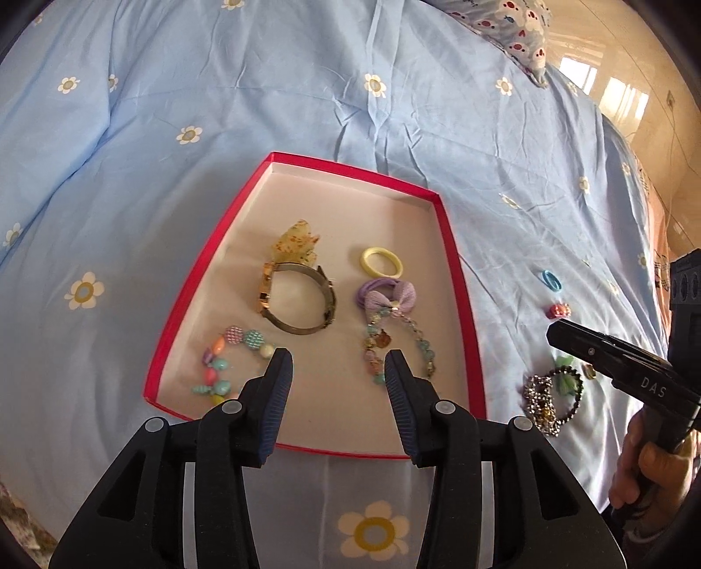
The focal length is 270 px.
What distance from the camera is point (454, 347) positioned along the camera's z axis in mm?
202

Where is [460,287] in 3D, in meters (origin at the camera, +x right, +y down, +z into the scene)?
(0.108, 0.000, 0.221)

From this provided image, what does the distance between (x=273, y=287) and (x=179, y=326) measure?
79 millimetres

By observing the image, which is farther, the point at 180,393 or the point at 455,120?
the point at 455,120

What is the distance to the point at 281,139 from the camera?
38.0 centimetres

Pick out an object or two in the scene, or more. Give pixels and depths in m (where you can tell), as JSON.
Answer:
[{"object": "shallow red box", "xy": [455, 280], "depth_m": 0.231}, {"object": "patterned pillow", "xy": [521, 26]}, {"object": "sparkling bracelet", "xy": [543, 401]}]

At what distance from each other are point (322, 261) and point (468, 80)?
0.51 meters

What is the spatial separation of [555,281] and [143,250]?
52.7 cm

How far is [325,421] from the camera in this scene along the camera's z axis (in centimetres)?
15.5

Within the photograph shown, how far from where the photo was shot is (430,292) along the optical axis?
237 mm

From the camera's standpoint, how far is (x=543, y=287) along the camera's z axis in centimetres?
29.2

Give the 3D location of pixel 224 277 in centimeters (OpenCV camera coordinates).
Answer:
(-8.9, -0.8, 20.0)

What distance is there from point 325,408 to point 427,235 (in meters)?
0.21

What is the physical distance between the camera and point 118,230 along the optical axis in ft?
0.75

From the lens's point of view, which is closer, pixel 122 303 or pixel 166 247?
pixel 122 303

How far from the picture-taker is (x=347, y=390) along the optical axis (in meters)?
0.17

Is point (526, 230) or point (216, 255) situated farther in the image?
point (526, 230)

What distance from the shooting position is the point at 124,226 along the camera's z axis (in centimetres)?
23.4
